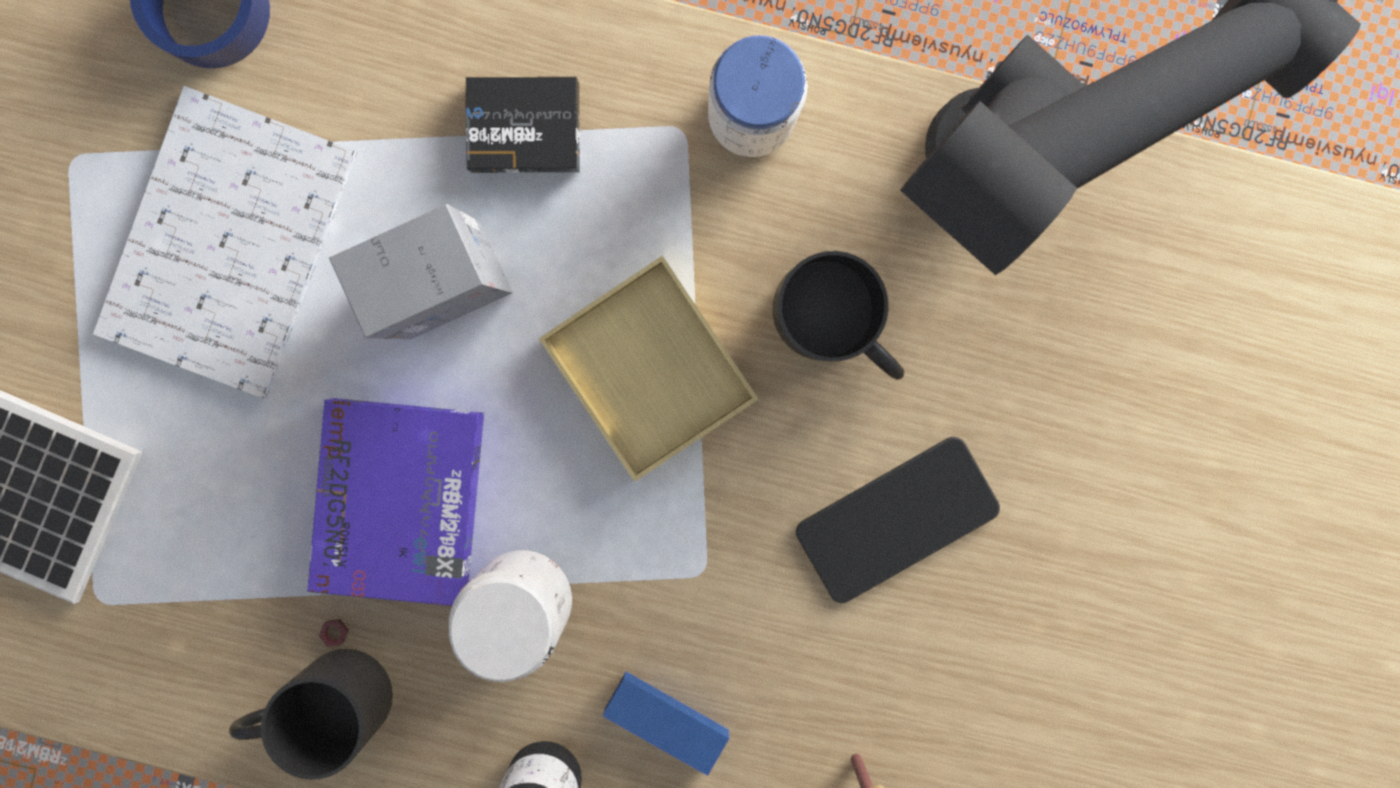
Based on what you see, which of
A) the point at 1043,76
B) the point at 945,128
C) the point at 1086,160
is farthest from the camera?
the point at 945,128

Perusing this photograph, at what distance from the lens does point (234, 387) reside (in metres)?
1.19

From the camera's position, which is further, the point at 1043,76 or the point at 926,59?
the point at 926,59

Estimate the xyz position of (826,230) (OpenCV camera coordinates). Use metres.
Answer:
(0.100, -0.129, 1.199)

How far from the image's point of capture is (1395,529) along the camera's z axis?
1.21 meters

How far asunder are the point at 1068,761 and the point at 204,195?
0.82 metres

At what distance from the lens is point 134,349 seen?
46.89 inches

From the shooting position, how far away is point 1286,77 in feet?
3.21

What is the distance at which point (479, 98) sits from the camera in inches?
45.98

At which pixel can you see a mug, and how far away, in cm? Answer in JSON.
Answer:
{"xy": [834, 310], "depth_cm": 119.7}

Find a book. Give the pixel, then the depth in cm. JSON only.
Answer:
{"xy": [225, 242], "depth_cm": 118.9}

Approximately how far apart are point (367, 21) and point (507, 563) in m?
0.44

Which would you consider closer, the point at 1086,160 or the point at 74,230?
the point at 1086,160

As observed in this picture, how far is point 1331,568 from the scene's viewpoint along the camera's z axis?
1.21 m

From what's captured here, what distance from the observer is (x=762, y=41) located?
104.6cm

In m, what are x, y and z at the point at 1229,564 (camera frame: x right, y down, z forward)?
(0.421, 0.136, 1.208)

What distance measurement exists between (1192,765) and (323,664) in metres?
0.69

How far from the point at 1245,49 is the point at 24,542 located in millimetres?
959

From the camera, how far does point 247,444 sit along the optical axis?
1.20 metres
